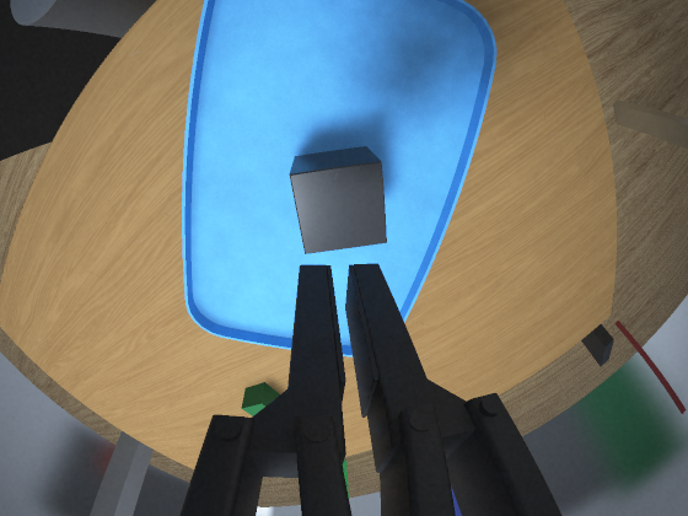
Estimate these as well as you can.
Checking the cube at <258, 397> against the block at <339, 199>, the one with less depth is the block.
The z-distance from the camera to the tray at <316, 92> is 6 inches.
The distance from the camera to point <493, 5> is 5 inches.
Going straight from point <525, 130> to the block at <339, 199> covers 7 inches.
A straight line from point <112, 107> to the tray at <316, 92> would be 6 inches long.
